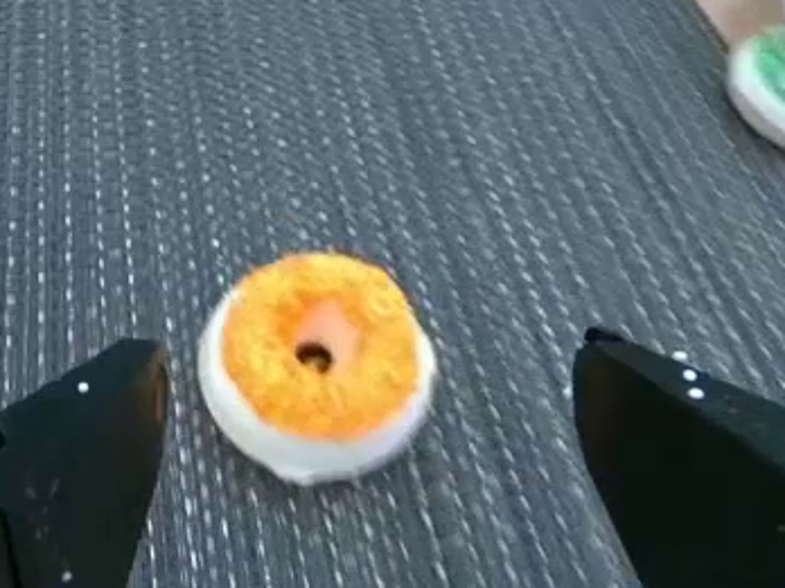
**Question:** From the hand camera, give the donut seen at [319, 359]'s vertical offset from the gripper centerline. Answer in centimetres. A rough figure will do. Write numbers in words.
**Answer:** Down two centimetres

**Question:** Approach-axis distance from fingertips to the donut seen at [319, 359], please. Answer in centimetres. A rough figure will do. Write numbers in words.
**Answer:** Four centimetres

